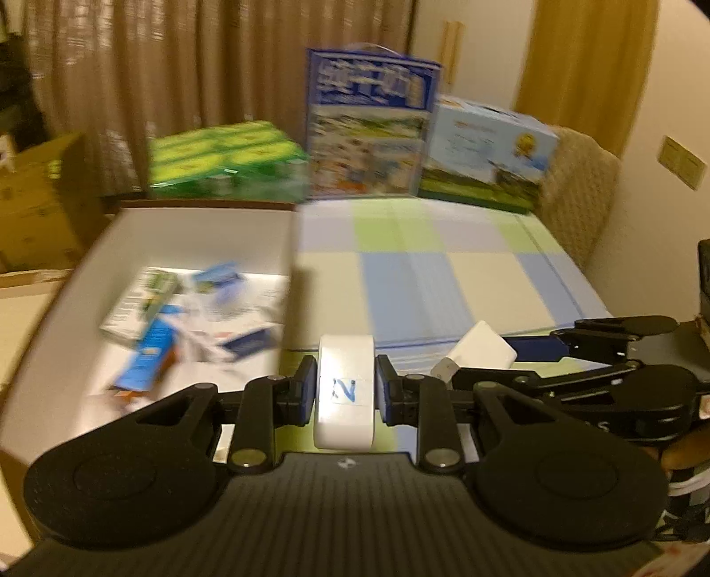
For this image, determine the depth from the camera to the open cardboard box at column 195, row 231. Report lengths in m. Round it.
That's 0.40 m.
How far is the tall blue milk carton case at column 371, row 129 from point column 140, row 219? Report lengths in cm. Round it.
roughly 40 cm
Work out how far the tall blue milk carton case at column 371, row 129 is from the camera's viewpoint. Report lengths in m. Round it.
Somewhere near 0.53 m.
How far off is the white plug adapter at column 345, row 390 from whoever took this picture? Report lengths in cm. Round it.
13 cm or so.
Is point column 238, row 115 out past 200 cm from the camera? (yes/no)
no
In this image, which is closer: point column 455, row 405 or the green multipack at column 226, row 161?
Point column 455, row 405 is closest.
